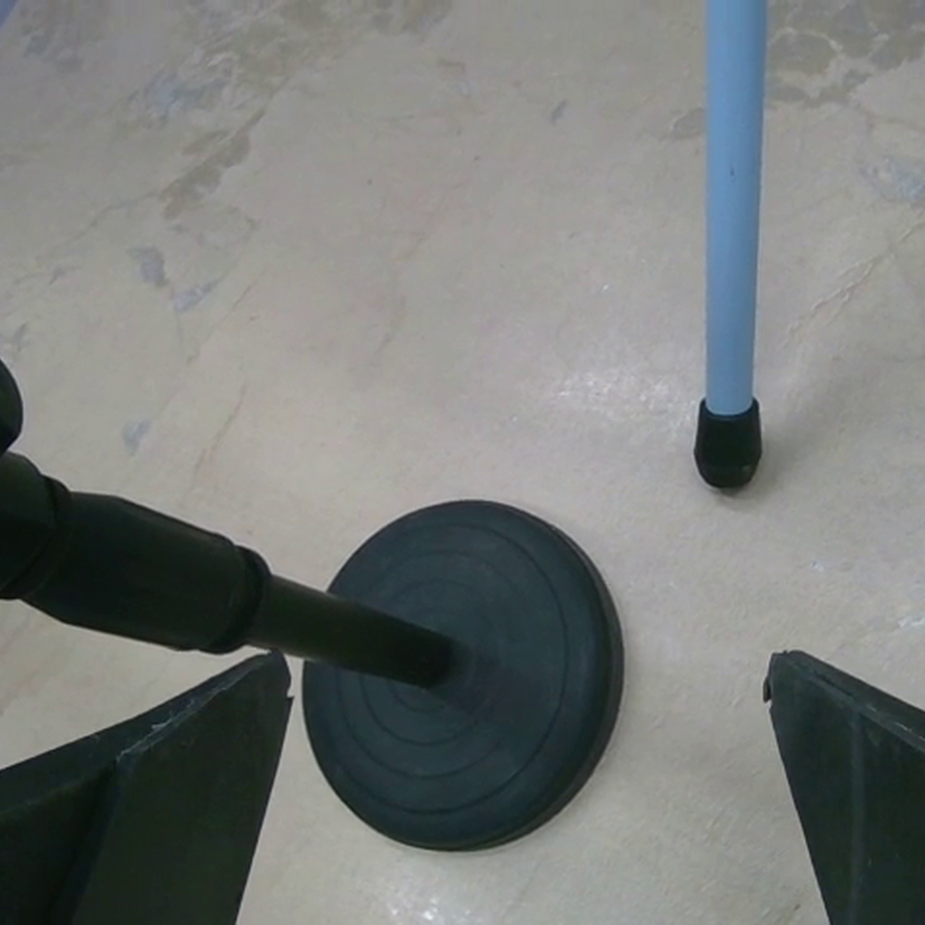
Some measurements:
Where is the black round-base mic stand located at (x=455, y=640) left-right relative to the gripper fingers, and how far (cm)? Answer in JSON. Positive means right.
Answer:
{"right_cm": -2.3}
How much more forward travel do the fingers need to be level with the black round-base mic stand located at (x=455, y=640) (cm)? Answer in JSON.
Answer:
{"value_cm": 7.5}
